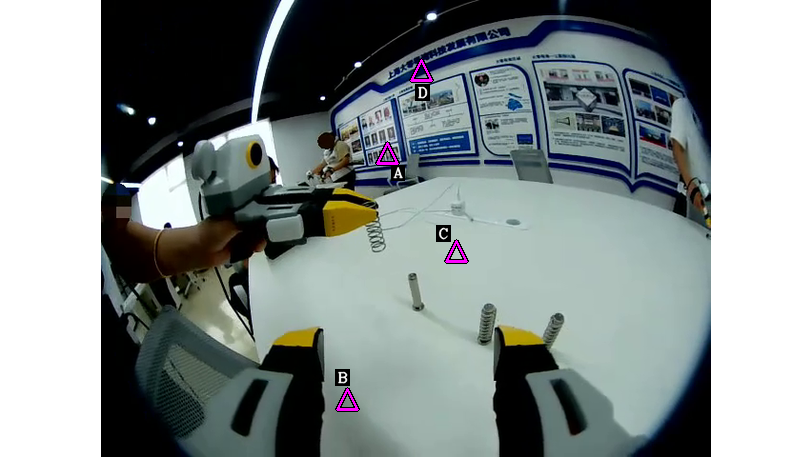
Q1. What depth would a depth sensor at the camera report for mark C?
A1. 15.6 inches.

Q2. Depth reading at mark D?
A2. 79.4 inches.

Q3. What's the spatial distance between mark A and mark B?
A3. 135.6 inches.

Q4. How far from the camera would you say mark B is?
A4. 5.9 inches.

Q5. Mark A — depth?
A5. 126.1 inches.

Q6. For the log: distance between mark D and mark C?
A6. 109.1 inches.

